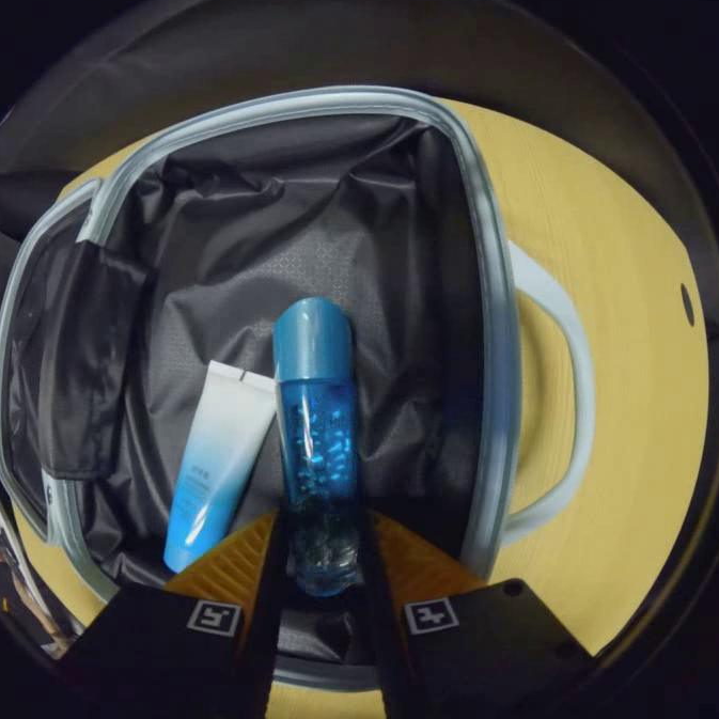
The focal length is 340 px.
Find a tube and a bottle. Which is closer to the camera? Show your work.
Tube: pixel (234, 412), depth: about 16.7 cm
Bottle: pixel (315, 386), depth: about 14.0 cm
Comparison: 14.0 < 16.7
Answer: bottle
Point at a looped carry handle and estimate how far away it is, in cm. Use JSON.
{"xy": [533, 281], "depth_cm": 12.6}
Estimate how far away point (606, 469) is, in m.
0.157
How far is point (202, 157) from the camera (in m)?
0.164
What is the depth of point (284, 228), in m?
0.184
